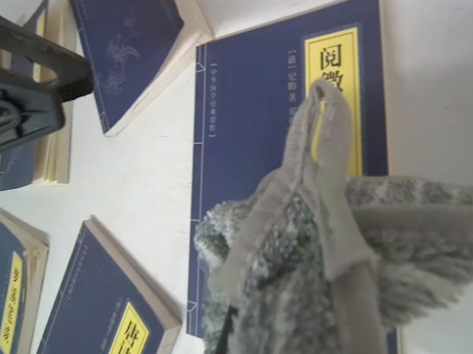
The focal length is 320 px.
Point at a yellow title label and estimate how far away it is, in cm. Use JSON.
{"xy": [14, 289], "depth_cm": 33.1}
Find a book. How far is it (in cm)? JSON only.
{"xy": [112, 328], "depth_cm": 24.9}
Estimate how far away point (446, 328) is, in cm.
14.4
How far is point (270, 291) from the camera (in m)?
0.072
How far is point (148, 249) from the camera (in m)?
0.251
